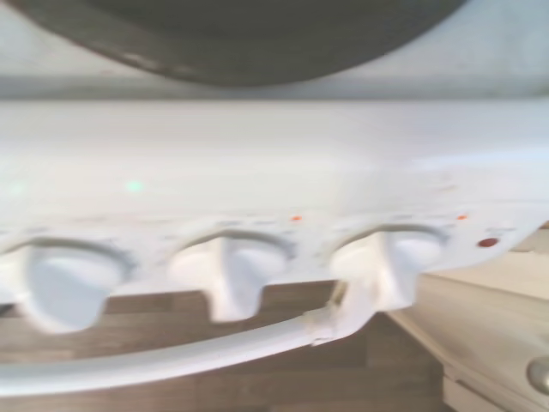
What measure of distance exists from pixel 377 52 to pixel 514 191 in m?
0.08

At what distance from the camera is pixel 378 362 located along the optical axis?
3.870 feet

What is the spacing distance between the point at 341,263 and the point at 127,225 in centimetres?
9.3

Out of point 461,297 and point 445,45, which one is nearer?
point 445,45

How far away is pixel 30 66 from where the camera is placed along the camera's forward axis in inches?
6.67

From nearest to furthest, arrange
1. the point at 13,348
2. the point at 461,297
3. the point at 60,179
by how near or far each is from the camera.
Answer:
1. the point at 60,179
2. the point at 461,297
3. the point at 13,348

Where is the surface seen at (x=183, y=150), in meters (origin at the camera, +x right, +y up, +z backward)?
(-0.032, 0.019, -0.166)

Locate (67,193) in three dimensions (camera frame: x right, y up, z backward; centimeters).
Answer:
(-7.0, 0.5, -16.9)

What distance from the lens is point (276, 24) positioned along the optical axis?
180mm

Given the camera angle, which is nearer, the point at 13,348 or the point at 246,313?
the point at 246,313

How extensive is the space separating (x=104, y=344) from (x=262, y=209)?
994 mm

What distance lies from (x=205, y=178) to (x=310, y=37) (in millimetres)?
61

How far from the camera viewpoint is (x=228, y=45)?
0.17 metres

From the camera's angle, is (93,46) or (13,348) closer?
(93,46)

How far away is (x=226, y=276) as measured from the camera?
193 mm

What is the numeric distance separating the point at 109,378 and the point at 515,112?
25.2cm

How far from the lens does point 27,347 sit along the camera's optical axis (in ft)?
3.45

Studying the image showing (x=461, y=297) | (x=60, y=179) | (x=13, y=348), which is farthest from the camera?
(x=13, y=348)

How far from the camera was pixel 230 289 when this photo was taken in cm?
19.4

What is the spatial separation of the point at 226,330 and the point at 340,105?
3.269 feet

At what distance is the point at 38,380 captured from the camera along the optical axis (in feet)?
0.96

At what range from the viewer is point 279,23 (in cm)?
18.1

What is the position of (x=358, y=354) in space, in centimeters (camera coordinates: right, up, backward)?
(17.5, -33.1, -117.2)
